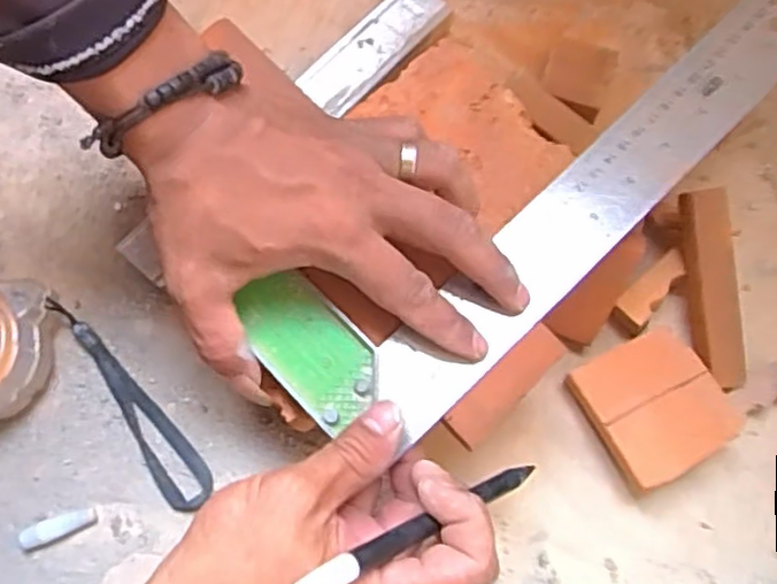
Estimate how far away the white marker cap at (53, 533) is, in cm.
36.7
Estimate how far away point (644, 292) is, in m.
0.381
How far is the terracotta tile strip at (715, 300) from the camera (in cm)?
36.9
